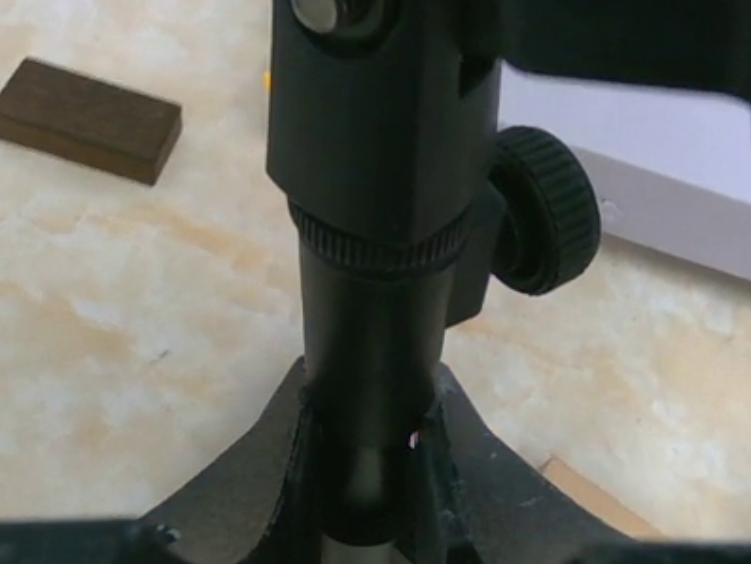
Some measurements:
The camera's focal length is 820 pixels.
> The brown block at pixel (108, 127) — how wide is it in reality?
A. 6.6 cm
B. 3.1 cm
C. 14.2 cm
B.
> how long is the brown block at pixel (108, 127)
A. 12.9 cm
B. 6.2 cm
B.
